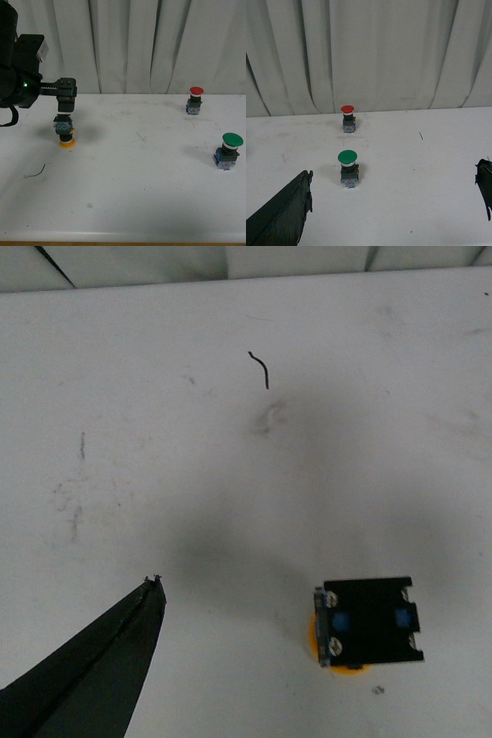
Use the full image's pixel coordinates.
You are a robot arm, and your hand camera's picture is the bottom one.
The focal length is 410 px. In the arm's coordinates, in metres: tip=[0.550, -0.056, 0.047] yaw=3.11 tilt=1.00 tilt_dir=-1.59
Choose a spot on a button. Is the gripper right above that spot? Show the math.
Button: pixel (368, 622)
Going straight down, the gripper lands at: (310, 623)
Gap right in the image ≈ 0.019 m
Gap up in the image ≈ -0.001 m
Image right, in the arm's axes = (cos(yaw), sin(yaw)) = (cos(3.11), sin(3.11)) = (-1.000, 0.032)
Image up, in the arm's axes = (-sin(yaw), cos(yaw)) = (-0.032, -1.000)
Move = gap right × image right + gap up × image up = 0.019 × (-1.000, 0.032) + (-0.001) × (-0.032, -1.000) = (-0.019, 0.002) m
New position = tip + move = (0.550, -0.056) + (-0.019, 0.002) = (0.531, -0.054) m
Length of the move = √((-0.019)² + 0.002²) = 0.019 m
Lined up (within 0.02 m)? 0.019 < 0.02, so yes
